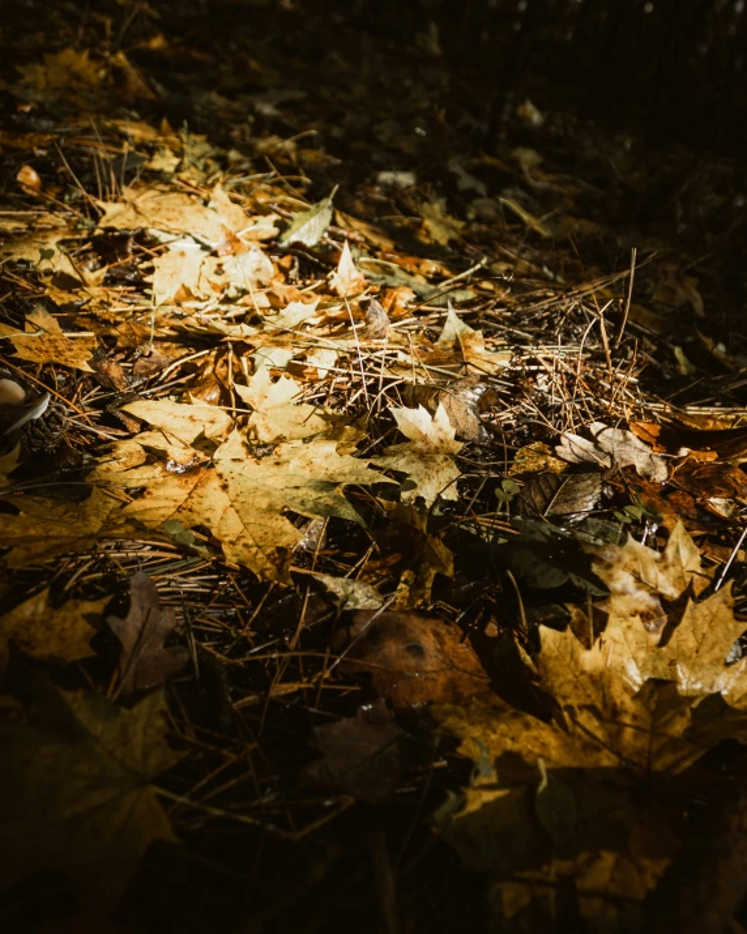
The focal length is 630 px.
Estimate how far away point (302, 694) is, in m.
0.27
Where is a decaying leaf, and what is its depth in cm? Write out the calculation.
Pixel: (250, 495)
Edge pixels: (98, 477), (385, 480)
Span in the image = sqrt((385 - 98)^2 + (480 - 477)^2) = 287 px
Actual span: about 14.6 cm
Depth = focal length * actual span / span in the image = 630 * 14.6 / 287 = 32.0 cm
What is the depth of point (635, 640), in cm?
27.9
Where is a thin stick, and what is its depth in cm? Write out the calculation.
Pixel: (628, 295)
Edge pixels: (617, 346), (636, 247)
Span in the image = sqrt((636 - 617)^2 + (346 - 247)^2) = 101 px
Actual span: about 7.4 cm
Depth = focal length * actual span / span in the image = 630 * 7.4 / 101 = 46.2 cm
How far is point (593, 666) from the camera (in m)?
0.27
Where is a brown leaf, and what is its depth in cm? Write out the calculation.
Pixel: (412, 659)
Edge pixels: (342, 635), (487, 682)
Span in the image = sqrt((487 - 342)^2 + (682 - 635)^2) = 152 px
Actual span: about 6.8 cm
Depth = focal length * actual span / span in the image = 630 * 6.8 / 152 = 28.2 cm
